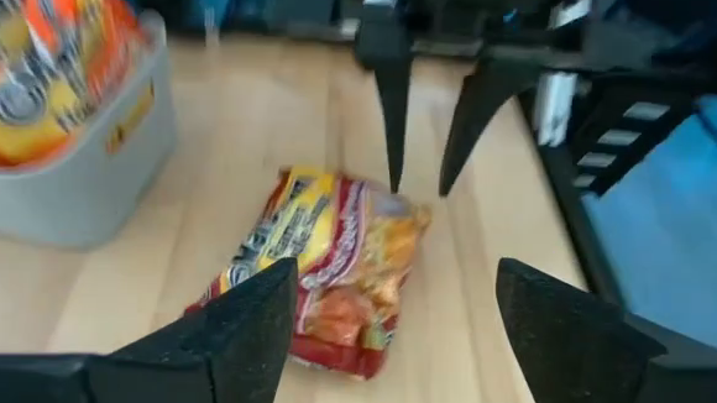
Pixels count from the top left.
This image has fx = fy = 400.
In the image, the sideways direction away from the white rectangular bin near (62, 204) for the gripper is right.
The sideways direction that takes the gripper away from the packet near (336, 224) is right.
